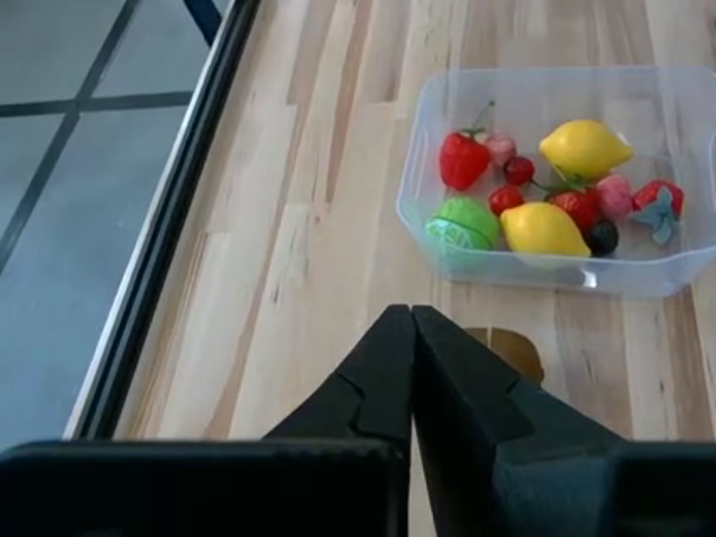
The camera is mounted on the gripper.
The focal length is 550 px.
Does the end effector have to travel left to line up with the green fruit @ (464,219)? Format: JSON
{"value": false}
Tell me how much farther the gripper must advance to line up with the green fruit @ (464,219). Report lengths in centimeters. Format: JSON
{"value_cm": 27.9}
